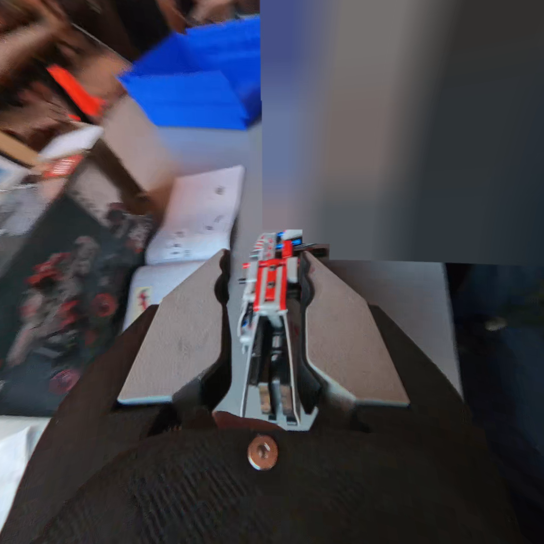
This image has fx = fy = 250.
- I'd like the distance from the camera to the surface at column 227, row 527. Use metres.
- 0.040 meters
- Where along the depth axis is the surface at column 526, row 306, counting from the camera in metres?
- 0.241 meters
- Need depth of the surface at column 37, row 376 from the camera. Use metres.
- 0.224 meters
